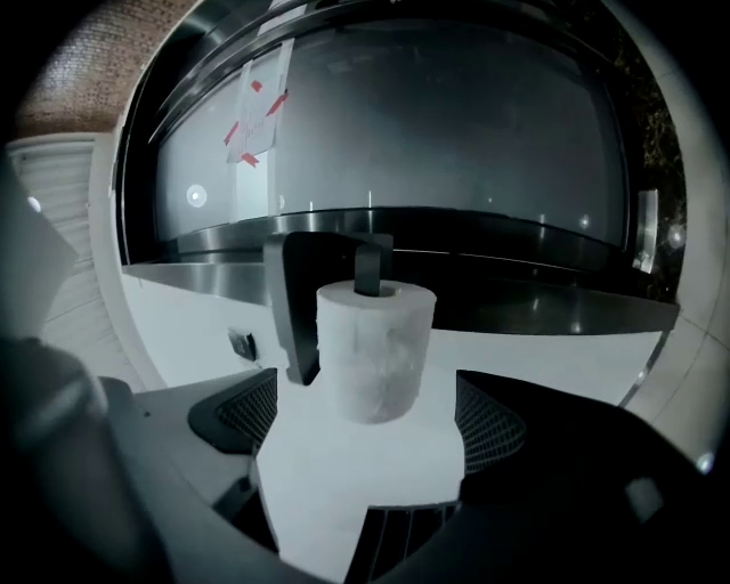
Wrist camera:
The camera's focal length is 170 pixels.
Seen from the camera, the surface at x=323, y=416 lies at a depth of 41.8 centimetres.
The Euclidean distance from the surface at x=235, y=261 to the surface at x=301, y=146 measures 36.1 centimetres.
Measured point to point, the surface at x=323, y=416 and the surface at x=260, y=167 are 77.0 centimetres apart.
